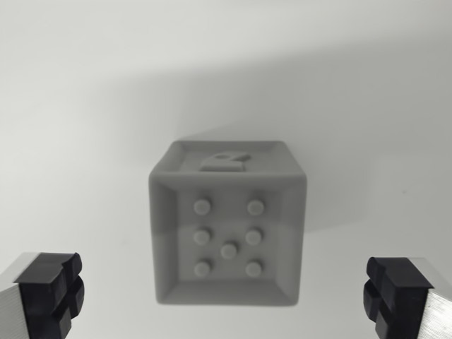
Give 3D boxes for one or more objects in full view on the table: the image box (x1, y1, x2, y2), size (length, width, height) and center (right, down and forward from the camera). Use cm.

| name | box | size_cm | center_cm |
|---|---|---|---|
| gray cube block | [149, 141, 307, 306] | [5.5, 5.4, 5.2] | [0.1, 1.9, 15.5] |

